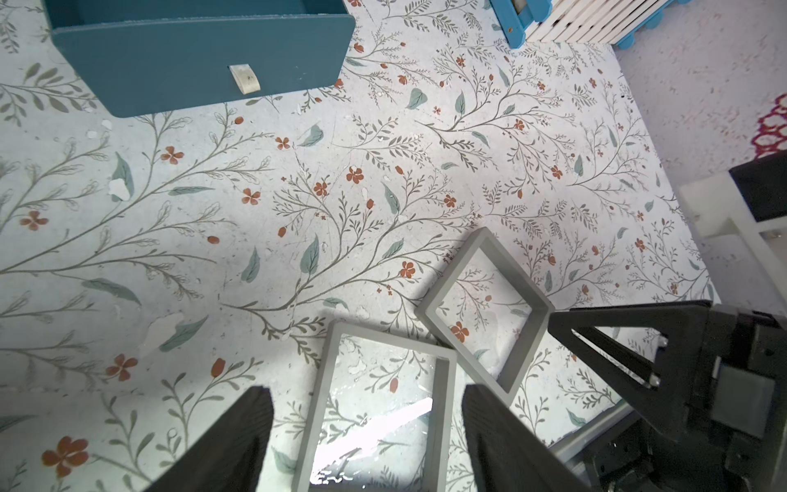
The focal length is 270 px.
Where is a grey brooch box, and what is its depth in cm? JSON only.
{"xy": [482, 240], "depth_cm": 27.1}
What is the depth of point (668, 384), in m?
0.150
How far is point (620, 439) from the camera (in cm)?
28.4
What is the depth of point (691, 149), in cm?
46.4
